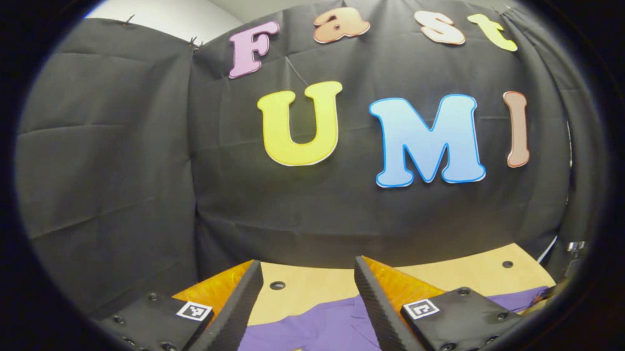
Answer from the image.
**Question:** What's the range from the camera to point <352, 124>? I need it in m. A rough figure will do. Digits only.
**Answer:** 0.66

**Question:** How far away from the viewer does point <235, 244> sit? I need it in m. A rough figure will do. Digits only.
**Answer:** 0.88

**Question:** Please tell me the depth of point <229, 75> as seen from the camera. I need it in m. A rough figure will do. Digits only.
**Answer:** 0.86

